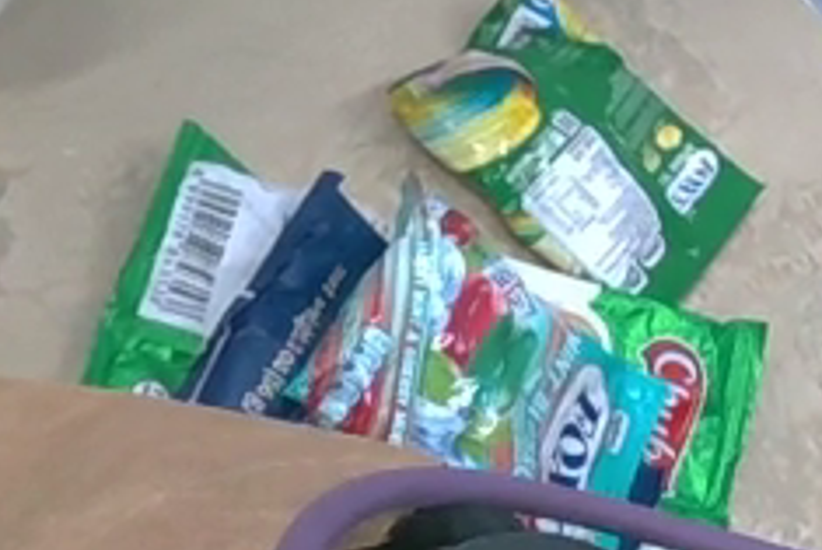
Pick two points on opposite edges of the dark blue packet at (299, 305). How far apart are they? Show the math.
True size ≈ 3.7 cm
Edge pixels: (250, 280), (331, 321)
Apparent size = √((331 - 250)² + (321 - 280)²) = 91 px
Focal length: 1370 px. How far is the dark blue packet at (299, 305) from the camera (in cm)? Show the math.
Depth = focal length · true size / apparent size = 1370 · 3.7 / 91 = 55.7 cm
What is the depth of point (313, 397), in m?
0.520
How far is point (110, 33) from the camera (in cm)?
63.4
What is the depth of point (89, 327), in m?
0.572
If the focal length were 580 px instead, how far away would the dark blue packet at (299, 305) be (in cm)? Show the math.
Depth = focal length · true size / apparent size = 580 · 3.7 / 91 = 23.6 cm
